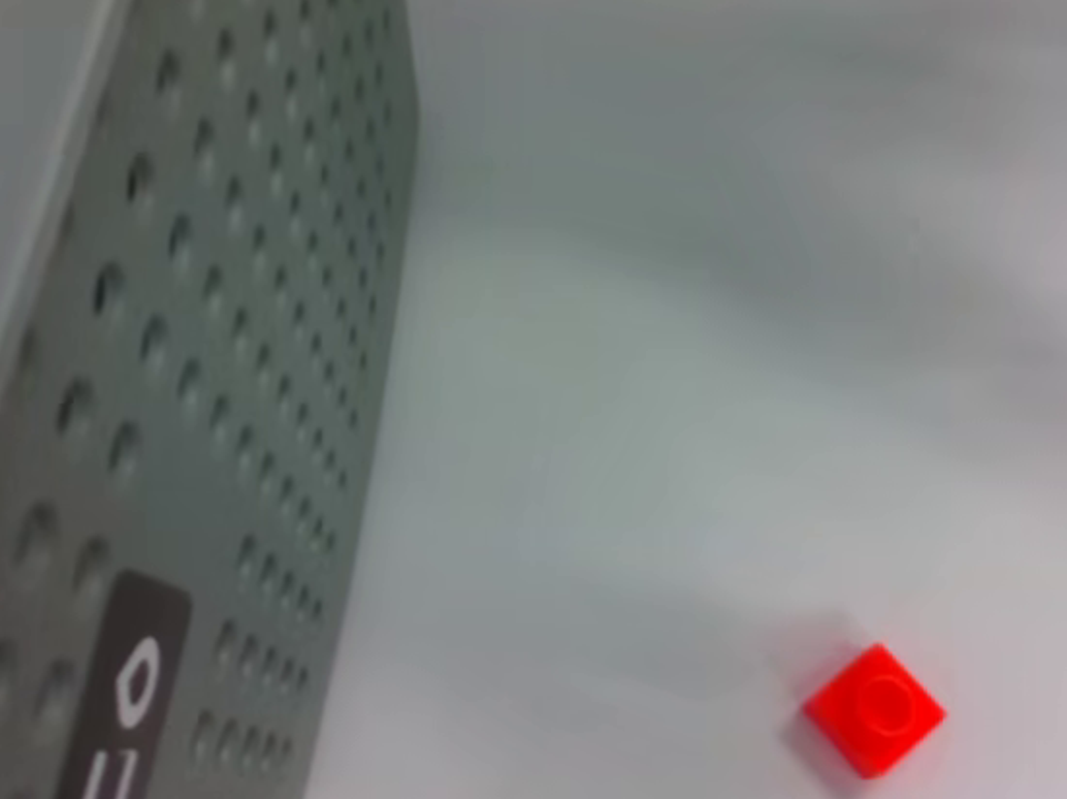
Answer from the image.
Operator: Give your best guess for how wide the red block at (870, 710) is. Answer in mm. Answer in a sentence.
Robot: The true width of the red block at (870, 710) is 17 mm.
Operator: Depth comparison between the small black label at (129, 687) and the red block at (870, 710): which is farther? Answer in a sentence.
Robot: Of the small black label at (129, 687) and the red block at (870, 710), the camera is farther from the red block.
